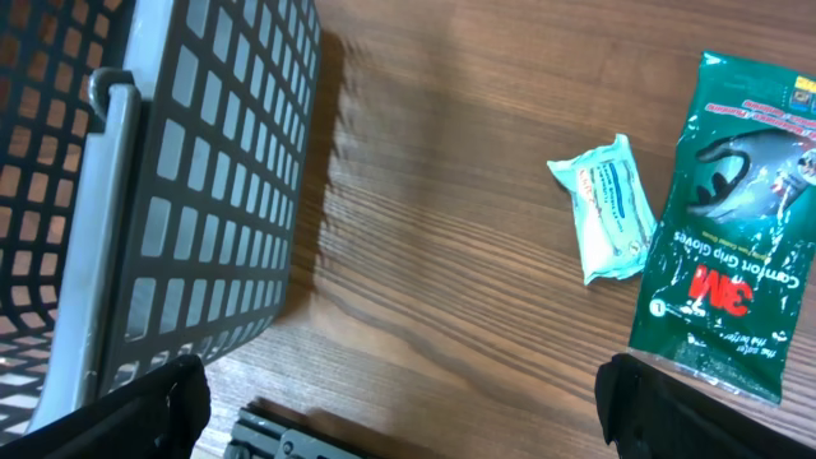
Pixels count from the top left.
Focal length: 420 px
- Would the small teal packet at x=616, y=223 remain out ahead of the end effector after it moves 56cm forward?
= No
- What left-right shift would put the TCP in line with the small teal packet at x=616, y=223 in cm?
= 18.0 to the right
